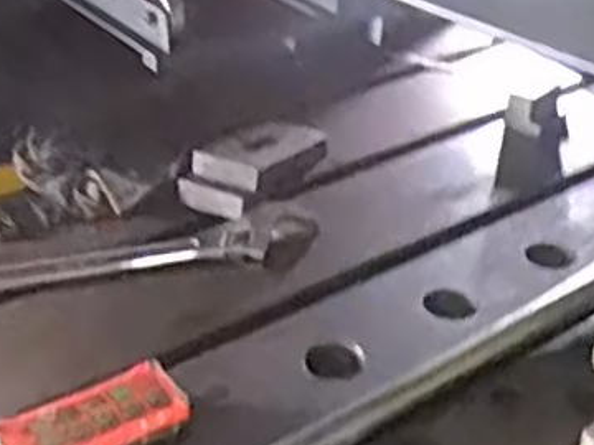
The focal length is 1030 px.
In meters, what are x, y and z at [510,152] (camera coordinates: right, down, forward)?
(0.304, -0.100, 1.461)

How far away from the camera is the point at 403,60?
1.709m

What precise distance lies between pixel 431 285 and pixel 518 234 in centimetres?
17.6

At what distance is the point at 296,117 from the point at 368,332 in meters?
0.376

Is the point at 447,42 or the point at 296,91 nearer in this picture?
the point at 296,91

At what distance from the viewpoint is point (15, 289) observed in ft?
3.774

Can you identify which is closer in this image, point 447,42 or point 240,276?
point 240,276

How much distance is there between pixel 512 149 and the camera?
1.462 meters

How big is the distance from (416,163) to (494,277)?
244 millimetres

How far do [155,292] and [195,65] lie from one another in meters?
0.522

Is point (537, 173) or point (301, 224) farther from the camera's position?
point (537, 173)

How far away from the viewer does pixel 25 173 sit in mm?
1379

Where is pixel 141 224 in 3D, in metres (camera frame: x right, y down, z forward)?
(-0.202, 0.003, 1.351)

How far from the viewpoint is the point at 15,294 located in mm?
1144

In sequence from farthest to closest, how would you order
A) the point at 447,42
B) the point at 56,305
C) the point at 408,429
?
the point at 447,42, the point at 56,305, the point at 408,429

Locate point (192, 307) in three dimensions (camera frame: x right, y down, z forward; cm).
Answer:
(-11.6, 9.4, 114.9)

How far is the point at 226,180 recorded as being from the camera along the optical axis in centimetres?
134.1

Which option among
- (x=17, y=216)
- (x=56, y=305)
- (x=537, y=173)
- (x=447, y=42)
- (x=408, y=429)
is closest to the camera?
(x=408, y=429)

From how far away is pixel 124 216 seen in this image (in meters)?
1.332

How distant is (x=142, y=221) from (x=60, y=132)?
170mm

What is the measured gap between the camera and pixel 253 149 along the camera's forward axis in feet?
4.371

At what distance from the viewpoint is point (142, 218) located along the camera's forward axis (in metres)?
1.349
